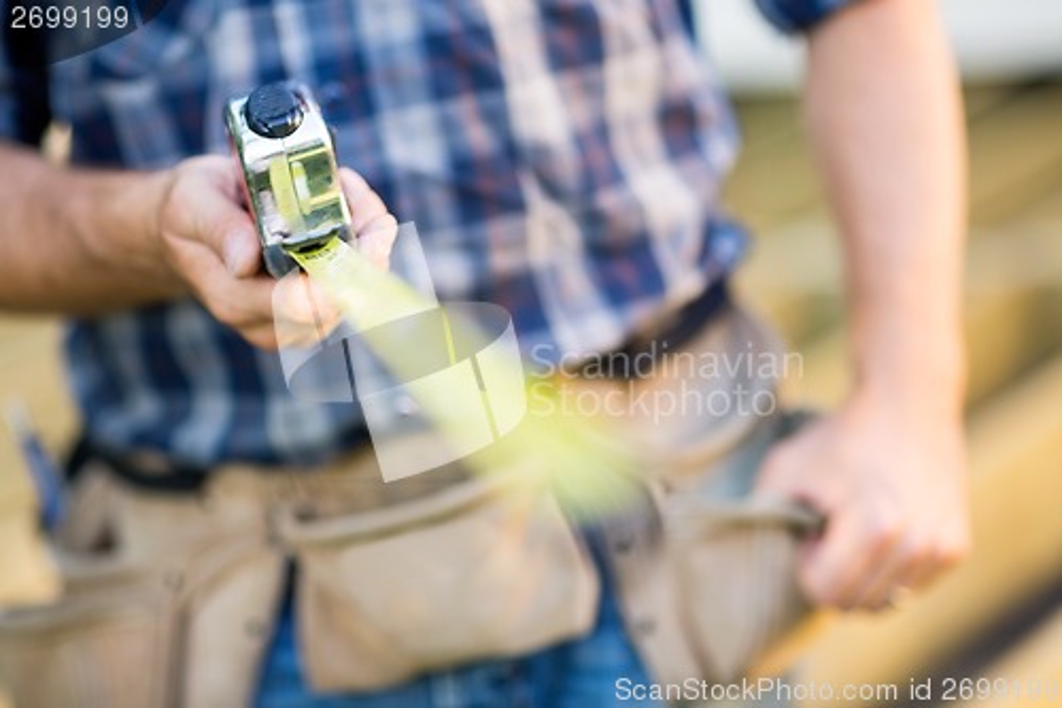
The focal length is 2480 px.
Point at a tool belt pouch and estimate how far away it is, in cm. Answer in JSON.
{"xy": [710, 509], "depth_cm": 158.4}
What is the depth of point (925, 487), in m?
1.618
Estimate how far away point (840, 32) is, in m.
1.675
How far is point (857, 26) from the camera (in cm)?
166.7
